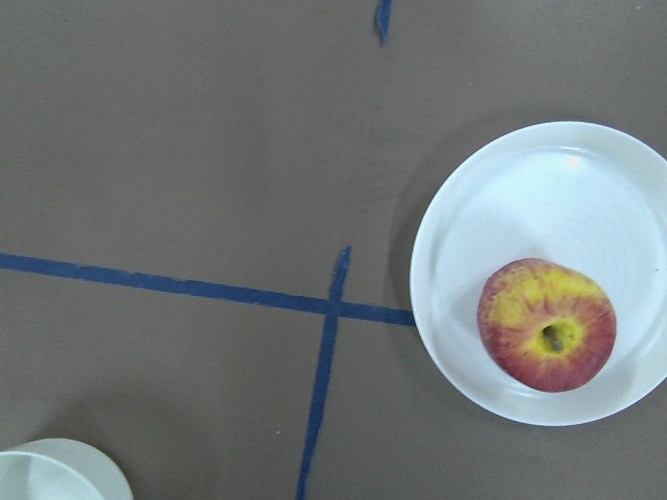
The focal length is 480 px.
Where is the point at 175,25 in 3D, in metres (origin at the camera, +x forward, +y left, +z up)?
(0.306, 0.100, 0.144)

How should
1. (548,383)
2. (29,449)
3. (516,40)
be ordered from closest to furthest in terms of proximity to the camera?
(548,383)
(29,449)
(516,40)

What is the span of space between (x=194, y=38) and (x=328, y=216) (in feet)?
0.46

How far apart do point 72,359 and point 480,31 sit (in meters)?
0.34

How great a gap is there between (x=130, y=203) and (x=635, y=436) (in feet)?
1.19

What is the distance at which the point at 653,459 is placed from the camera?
0.32 meters

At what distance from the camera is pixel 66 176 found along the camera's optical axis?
0.31 meters

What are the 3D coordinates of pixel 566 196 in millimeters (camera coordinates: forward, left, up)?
(303, -146, 35)

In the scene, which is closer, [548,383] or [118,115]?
[548,383]

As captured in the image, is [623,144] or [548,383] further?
[623,144]

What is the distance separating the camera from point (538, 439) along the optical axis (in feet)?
1.03

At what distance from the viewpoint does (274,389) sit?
318mm

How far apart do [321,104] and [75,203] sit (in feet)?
0.56

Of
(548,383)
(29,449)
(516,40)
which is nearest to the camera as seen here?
(548,383)

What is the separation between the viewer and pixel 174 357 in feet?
1.04

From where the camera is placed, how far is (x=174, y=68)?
308 millimetres

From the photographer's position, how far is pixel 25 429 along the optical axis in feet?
1.04

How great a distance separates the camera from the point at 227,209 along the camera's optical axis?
312 mm

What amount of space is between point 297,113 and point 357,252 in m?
0.10

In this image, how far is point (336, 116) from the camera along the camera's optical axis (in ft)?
1.01

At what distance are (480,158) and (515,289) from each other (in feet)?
0.27

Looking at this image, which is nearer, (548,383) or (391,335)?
(548,383)

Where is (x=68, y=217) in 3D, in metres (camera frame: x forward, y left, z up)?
(0.312, 0.171, 0.023)
